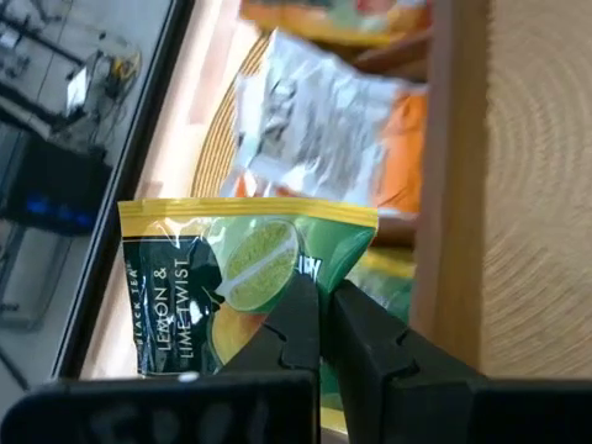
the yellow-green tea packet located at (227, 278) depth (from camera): 10.7 centimeters.
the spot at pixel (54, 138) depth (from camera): 272.6 centimeters.
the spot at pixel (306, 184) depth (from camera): 15.0 centimeters.
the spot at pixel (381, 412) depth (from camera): 6.2 centimeters.
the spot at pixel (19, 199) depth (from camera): 211.9 centimeters.
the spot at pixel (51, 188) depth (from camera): 221.6 centimeters.
